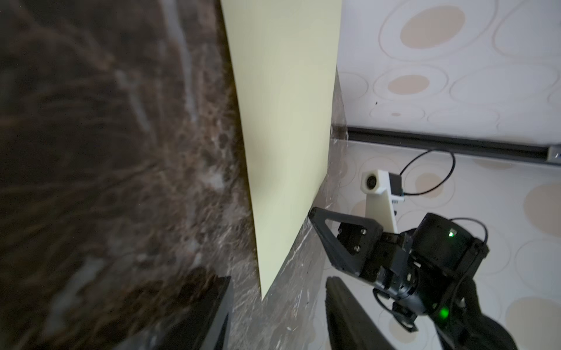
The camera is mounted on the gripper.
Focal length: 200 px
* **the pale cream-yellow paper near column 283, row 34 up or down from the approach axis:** up
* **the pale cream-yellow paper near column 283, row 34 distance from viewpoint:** 10.7cm
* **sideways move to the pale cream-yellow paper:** right: 0.3cm
